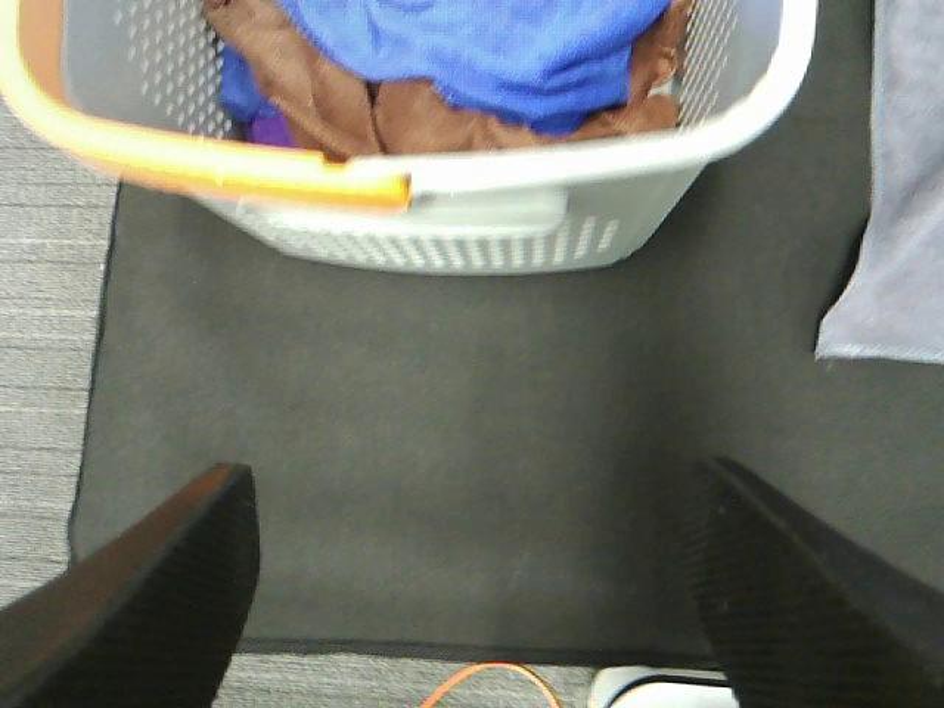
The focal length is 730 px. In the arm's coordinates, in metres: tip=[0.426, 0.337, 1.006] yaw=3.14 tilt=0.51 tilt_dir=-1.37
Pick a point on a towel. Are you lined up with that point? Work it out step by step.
Towel: pixel (887, 316)
Where the gripper would land: (514, 452)
Gap right in the image ≈ 0.194 m
Gap up in the image ≈ 0.073 m
Image right, in the arm's axes = (cos(yaw), sin(yaw)) = (cos(3.14), sin(3.14)) = (-1.000, 0.002)
Image up, in the arm's axes = (-sin(yaw), cos(yaw)) = (-0.002, -1.000)
Move = gap right × image right + gap up × image up = 0.194 × (-1.000, 0.002) + 0.073 × (-0.002, -1.000) = (-0.194, -0.073) m
Target = tip + move = (0.426, 0.337) + (-0.194, -0.073) = (0.232, 0.264) m
Length of the move = √((-0.194)² + (-0.073)²) = 0.207 m
Lined up (within 0.02 m)? 0.207 ≥ 0.02, so no
